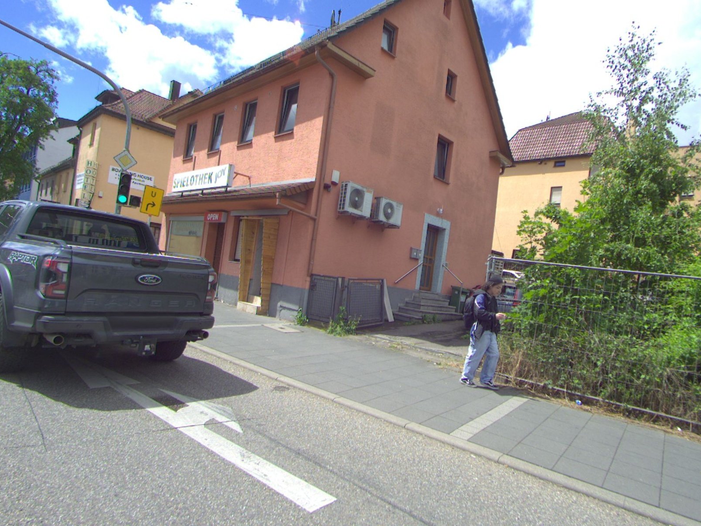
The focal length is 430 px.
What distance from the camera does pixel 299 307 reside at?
1064cm

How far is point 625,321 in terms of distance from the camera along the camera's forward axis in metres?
7.11

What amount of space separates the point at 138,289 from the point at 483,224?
13.8 m

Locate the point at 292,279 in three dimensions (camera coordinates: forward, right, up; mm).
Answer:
(10951, -1432, -415)

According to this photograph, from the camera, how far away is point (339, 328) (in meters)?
9.80

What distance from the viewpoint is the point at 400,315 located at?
12.6 m

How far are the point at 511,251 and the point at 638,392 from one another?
1142 inches

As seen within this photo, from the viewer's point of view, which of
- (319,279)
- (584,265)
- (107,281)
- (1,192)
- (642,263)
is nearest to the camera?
(107,281)

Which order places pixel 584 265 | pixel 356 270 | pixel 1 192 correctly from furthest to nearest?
1. pixel 1 192
2. pixel 356 270
3. pixel 584 265

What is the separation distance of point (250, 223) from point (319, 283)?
2.94 meters

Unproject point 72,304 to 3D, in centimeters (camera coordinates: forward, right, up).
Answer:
(386, -237, -34)

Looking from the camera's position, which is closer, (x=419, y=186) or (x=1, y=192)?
(x=419, y=186)

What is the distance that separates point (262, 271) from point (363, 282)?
2944mm

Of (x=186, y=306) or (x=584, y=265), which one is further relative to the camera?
(x=584, y=265)

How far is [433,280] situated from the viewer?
14.5 metres

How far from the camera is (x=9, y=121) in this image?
106 ft

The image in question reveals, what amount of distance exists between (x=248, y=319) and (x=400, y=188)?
572cm

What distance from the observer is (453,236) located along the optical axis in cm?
1470

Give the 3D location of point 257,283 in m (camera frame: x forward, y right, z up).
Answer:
(12.46, -2.62, -0.57)

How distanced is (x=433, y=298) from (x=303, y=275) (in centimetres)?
494

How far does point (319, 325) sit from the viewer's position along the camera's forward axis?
10795 millimetres

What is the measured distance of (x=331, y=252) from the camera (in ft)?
36.8
